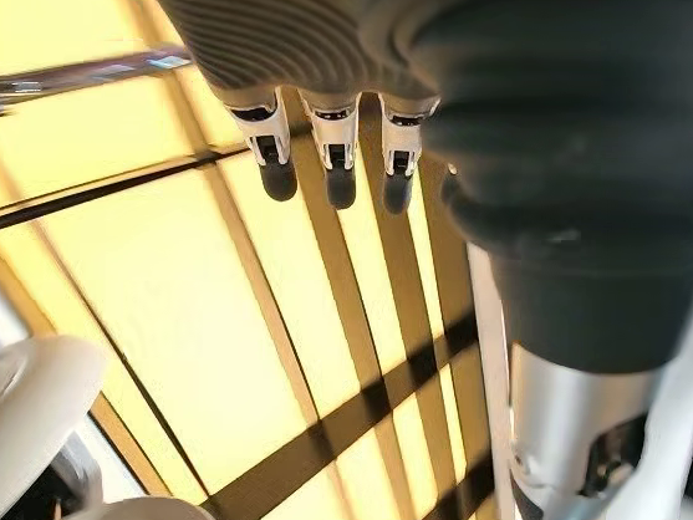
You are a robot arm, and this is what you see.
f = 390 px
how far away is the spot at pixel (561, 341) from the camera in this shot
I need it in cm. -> 6.7
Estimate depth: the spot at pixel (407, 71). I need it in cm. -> 6.6
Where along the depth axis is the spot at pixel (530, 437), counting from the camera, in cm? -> 7.9
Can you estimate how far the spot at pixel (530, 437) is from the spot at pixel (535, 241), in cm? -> 4.5
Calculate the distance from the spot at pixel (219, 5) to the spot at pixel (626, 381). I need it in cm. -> 9.7
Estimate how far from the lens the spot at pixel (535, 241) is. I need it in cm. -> 6.1
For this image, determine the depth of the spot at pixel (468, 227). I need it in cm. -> 6.9
